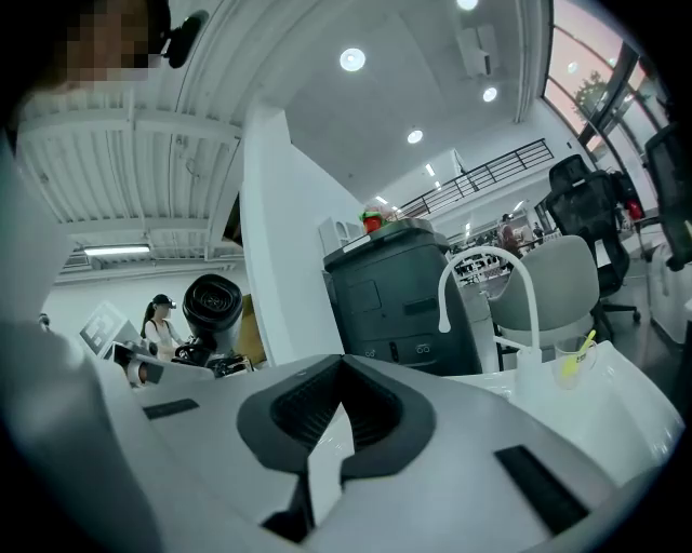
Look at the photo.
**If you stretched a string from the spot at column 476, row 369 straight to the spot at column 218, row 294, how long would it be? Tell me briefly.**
Around 0.846 m, point to point.

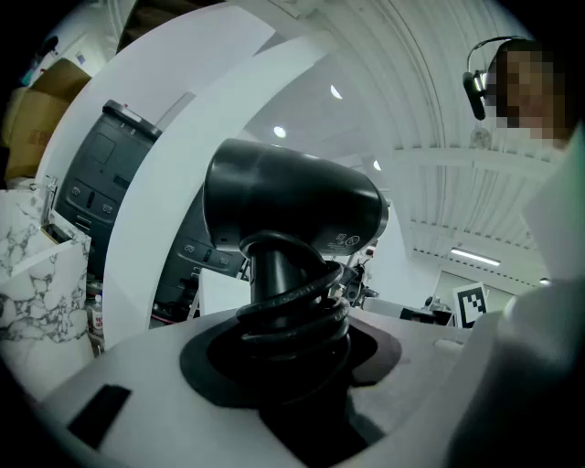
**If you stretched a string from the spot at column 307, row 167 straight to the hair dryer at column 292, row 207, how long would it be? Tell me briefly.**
Around 0.032 m, point to point.

